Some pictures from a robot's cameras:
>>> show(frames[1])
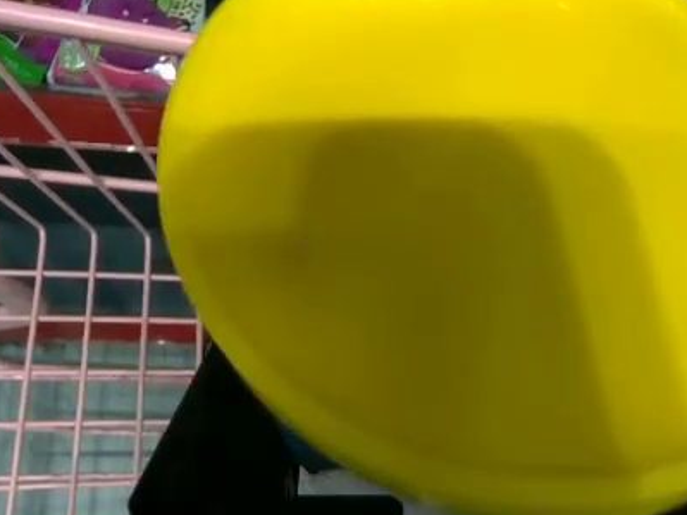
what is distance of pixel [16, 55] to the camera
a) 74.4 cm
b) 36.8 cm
b) 36.8 cm
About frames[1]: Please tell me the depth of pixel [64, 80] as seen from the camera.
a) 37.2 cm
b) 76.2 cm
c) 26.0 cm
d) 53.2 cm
a) 37.2 cm
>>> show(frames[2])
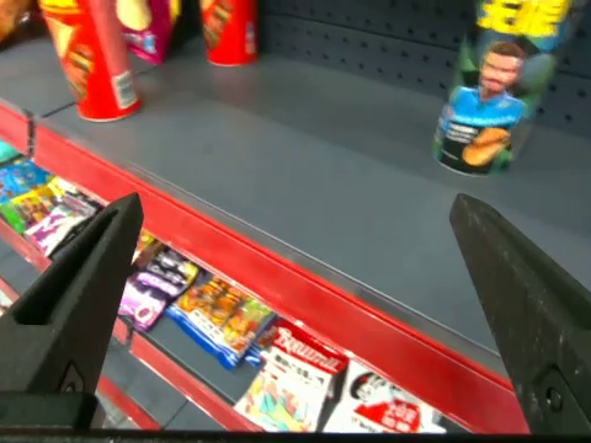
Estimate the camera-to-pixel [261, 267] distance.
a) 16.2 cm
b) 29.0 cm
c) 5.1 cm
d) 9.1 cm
b) 29.0 cm
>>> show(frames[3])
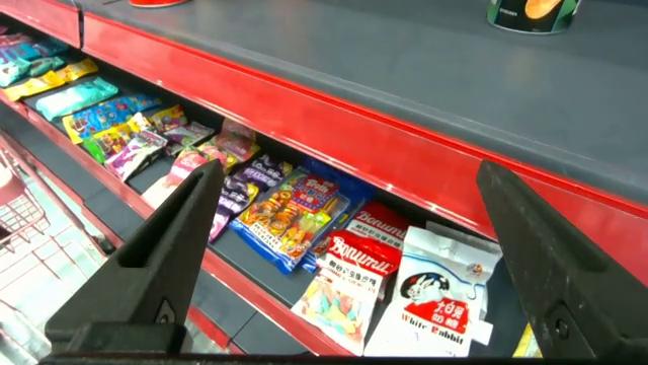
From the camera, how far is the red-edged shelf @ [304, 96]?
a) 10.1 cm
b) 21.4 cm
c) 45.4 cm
b) 21.4 cm
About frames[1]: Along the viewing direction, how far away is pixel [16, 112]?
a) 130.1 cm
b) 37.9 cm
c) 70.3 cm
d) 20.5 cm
b) 37.9 cm
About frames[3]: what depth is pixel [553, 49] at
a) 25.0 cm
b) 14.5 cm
a) 25.0 cm
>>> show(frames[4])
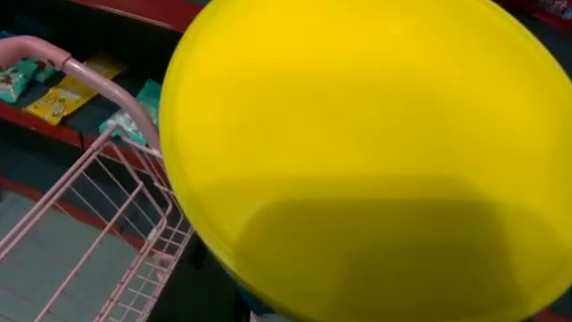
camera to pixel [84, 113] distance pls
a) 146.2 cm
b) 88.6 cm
b) 88.6 cm
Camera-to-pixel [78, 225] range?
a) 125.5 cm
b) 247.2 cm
a) 125.5 cm
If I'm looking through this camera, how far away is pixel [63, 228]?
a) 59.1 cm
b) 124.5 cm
b) 124.5 cm
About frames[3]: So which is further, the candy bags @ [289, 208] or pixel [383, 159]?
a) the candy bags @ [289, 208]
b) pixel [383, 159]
a) the candy bags @ [289, 208]
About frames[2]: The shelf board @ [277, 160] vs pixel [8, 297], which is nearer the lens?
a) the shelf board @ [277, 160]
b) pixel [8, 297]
a) the shelf board @ [277, 160]
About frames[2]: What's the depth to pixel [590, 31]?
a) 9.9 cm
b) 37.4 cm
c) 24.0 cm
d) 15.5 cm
b) 37.4 cm
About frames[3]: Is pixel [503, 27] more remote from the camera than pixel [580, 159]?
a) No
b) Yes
b) Yes
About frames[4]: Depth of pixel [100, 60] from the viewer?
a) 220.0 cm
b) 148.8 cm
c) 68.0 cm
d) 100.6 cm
d) 100.6 cm
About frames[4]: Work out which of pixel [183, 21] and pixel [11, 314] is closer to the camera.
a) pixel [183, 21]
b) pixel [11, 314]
a) pixel [183, 21]
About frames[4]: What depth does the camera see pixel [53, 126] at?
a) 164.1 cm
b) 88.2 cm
b) 88.2 cm
